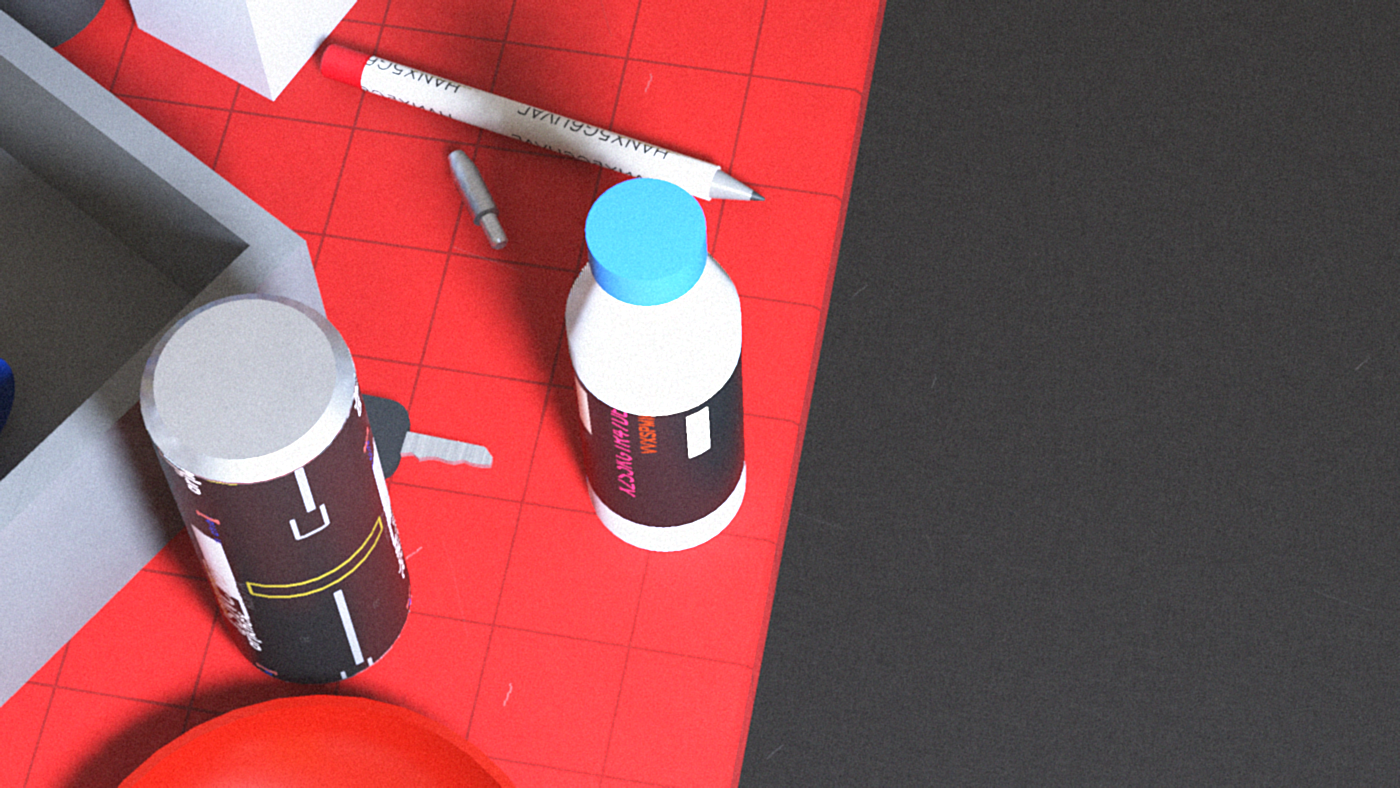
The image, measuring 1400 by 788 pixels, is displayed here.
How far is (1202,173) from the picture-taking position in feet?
5.580

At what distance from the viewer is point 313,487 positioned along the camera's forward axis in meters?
0.751

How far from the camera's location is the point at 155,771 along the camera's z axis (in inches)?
31.91

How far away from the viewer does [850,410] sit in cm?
163.6

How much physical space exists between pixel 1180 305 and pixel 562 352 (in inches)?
32.25

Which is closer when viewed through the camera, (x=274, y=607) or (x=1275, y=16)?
(x=274, y=607)

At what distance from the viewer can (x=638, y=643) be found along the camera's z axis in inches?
33.68

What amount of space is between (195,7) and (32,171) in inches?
2.82

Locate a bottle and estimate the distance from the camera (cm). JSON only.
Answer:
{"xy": [657, 369], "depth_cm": 77.9}

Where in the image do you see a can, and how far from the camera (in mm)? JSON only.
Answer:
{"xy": [279, 485], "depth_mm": 742}

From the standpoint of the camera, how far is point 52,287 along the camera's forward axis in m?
0.913

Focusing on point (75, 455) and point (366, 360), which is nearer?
point (75, 455)

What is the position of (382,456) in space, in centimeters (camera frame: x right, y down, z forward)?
(-9.2, 1.8, 88.2)

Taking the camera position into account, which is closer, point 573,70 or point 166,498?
point 166,498

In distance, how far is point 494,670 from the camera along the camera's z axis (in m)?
0.853

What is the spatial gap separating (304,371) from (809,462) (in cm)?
89.0

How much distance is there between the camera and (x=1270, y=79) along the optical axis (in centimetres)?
172.9

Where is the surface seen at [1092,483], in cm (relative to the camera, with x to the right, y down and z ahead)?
(20.8, 4.7, 161.1)

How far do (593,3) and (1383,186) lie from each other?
842 millimetres
